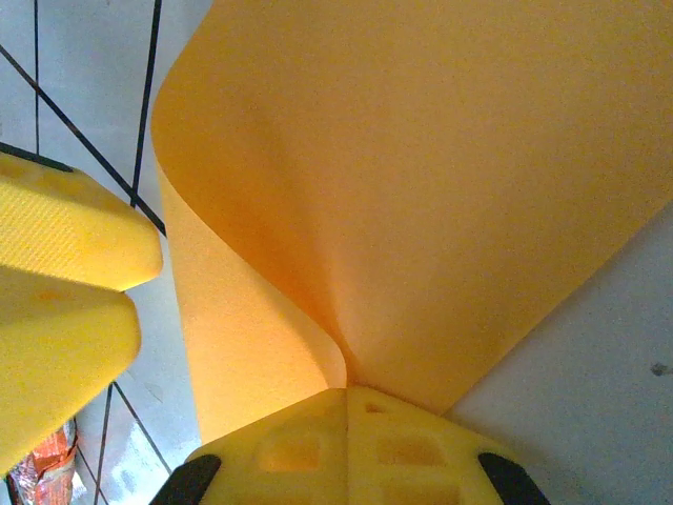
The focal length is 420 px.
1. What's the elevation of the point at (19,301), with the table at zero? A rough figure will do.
2in
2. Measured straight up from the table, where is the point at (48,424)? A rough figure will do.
2in
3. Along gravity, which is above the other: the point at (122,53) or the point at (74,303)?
The point at (74,303)
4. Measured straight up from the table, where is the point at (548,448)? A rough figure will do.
0in
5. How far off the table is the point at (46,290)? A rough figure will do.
2in
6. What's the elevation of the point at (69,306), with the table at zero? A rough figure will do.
2in
